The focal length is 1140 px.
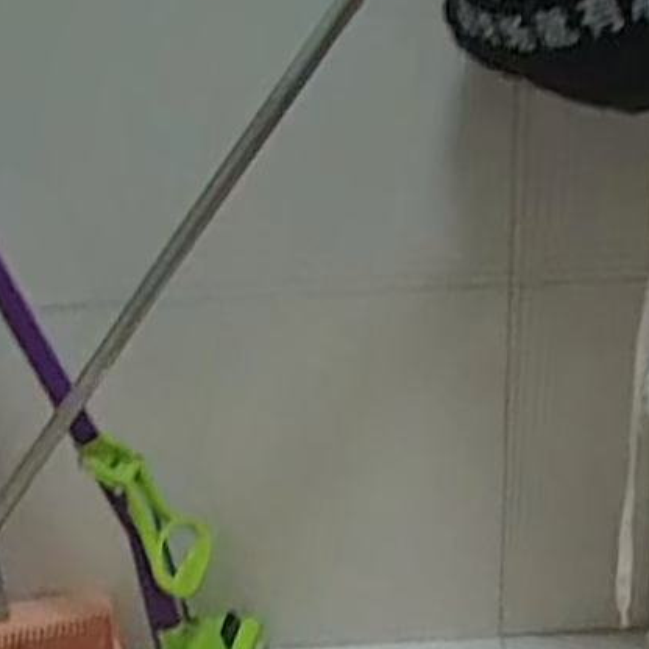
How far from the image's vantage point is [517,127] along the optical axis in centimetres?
90.6

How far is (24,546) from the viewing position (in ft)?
3.727

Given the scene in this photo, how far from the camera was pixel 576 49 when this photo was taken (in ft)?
2.518

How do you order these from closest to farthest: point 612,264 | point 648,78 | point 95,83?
point 648,78 → point 95,83 → point 612,264

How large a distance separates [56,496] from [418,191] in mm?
457

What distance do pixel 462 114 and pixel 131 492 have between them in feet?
1.372

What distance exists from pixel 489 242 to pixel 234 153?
278 mm

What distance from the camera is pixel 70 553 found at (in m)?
1.139

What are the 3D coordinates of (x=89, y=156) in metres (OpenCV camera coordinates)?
(-0.219, -0.156, 1.070)

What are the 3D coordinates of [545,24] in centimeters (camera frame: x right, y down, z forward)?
(14.1, -19.2, 74.6)

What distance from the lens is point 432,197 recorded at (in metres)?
1.049

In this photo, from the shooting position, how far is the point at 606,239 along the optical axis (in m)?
1.062

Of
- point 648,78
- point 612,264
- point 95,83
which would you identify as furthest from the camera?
point 612,264

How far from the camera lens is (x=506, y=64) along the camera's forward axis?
813mm

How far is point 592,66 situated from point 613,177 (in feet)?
0.624

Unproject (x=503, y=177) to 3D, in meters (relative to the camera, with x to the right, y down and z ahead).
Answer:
(0.153, -0.126, 0.993)

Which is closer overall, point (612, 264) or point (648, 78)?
point (648, 78)

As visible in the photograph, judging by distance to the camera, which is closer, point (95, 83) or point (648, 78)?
point (648, 78)

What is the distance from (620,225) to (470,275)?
0.563 feet

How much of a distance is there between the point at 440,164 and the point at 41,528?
0.528 meters

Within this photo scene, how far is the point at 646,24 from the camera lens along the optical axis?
74.6 cm

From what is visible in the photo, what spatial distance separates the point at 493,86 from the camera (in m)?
0.862

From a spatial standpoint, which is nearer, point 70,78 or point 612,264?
point 70,78
